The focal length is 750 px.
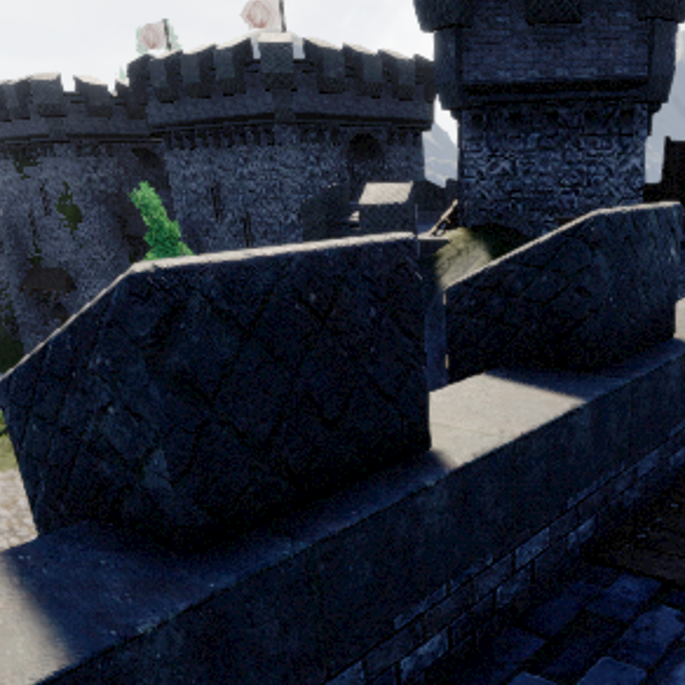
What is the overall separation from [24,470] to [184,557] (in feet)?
3.70

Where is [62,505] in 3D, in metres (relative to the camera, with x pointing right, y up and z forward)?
(-1.14, -0.70, 3.34)

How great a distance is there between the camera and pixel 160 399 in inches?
104

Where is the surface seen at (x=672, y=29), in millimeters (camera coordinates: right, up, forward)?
(8437, 7822, 19796)

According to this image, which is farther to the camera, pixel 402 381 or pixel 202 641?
pixel 402 381

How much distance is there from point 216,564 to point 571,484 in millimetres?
2258

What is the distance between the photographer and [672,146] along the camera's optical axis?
22.2 m

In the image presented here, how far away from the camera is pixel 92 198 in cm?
5396

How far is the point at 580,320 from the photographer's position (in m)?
4.74

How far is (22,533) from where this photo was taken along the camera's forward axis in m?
24.9

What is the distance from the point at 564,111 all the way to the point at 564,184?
1792mm

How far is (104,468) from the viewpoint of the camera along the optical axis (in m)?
2.99

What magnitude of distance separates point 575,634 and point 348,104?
38713mm

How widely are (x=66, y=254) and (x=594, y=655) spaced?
55.7 metres

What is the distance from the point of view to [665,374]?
4.89m

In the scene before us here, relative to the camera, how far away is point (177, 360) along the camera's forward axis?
2638 mm

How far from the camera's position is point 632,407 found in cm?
457

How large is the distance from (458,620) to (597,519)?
4.74ft

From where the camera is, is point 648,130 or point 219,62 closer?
point 648,130

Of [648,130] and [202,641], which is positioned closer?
[202,641]

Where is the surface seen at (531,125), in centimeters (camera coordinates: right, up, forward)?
(522, 573, 2135)

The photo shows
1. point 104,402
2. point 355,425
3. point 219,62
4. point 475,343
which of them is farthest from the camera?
point 219,62

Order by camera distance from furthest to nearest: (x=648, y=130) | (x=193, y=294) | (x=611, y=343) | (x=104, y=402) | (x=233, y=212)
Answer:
(x=233, y=212) > (x=648, y=130) > (x=611, y=343) > (x=104, y=402) > (x=193, y=294)
